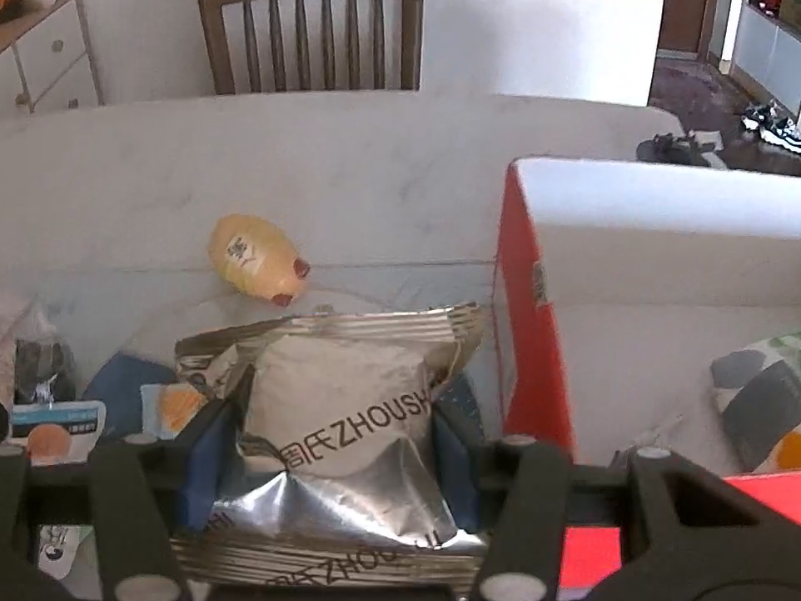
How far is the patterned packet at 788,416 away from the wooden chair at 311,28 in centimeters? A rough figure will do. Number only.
118

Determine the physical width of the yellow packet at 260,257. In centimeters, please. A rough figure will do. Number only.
5

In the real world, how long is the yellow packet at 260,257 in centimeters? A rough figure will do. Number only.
7

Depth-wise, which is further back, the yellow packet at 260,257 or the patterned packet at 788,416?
yellow packet

